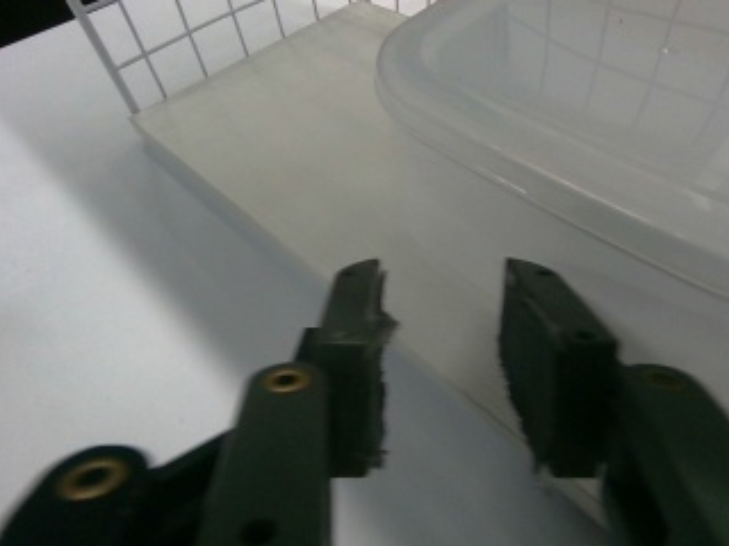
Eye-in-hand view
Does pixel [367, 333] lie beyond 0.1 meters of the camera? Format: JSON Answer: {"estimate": false}
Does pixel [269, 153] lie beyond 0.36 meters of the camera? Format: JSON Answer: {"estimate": false}
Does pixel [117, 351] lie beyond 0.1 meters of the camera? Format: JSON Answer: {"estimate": true}
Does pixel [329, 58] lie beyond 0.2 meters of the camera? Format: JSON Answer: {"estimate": true}
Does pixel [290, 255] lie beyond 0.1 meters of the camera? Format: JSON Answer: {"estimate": true}
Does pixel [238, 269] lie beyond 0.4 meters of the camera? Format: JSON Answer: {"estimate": false}
